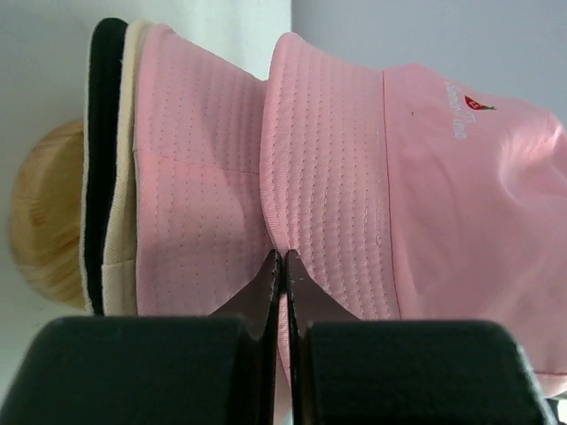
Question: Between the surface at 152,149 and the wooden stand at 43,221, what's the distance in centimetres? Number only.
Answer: 13.3

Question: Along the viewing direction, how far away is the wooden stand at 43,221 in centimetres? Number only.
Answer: 21.5

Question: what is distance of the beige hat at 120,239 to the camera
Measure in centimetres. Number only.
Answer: 12.5

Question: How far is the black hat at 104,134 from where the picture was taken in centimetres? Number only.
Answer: 13.1

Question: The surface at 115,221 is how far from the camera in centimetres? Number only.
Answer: 12.3

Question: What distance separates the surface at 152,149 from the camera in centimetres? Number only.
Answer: 13.3

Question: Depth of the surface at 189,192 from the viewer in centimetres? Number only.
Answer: 13.9

